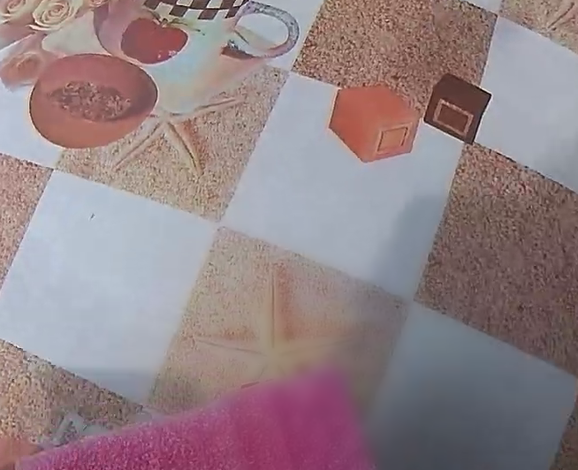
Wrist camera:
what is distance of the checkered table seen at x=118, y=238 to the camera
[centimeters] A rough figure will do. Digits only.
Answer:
17
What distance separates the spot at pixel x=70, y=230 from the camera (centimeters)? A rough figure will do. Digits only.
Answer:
18
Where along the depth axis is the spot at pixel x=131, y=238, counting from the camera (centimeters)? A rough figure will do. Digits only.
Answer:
17
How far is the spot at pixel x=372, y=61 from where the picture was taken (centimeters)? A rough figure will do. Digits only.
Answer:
19
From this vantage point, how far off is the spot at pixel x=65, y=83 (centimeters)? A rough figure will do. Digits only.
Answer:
19
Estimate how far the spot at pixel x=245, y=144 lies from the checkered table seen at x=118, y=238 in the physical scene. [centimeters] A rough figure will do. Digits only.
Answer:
5
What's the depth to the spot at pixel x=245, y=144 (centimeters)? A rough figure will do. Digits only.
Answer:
18
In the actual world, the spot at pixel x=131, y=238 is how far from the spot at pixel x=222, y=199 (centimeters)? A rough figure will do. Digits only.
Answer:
3
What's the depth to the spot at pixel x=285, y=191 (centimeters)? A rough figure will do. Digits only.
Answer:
18
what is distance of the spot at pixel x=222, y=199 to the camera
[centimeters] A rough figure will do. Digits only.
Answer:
18
